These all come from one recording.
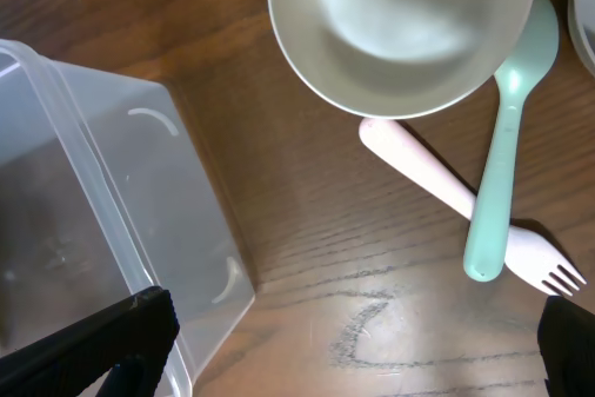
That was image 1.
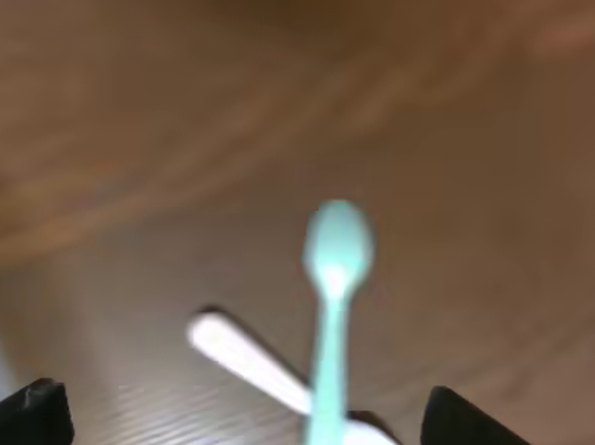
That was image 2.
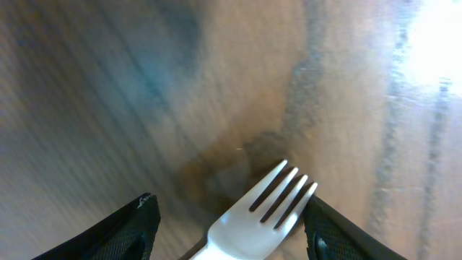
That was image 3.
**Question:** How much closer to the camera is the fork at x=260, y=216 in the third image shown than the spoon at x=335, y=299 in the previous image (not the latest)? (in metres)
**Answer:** 0.198 m

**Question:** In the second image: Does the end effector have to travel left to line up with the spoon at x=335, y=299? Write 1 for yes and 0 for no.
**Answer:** 0

